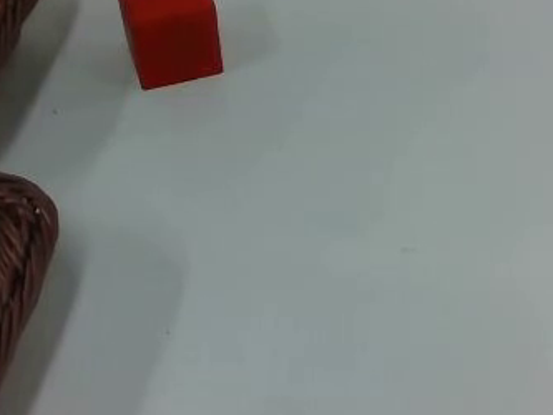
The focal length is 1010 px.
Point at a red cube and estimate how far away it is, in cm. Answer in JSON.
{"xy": [168, 20], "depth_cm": 55.0}
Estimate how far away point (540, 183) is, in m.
0.517
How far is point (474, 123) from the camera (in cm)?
54.8
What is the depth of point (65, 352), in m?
0.467
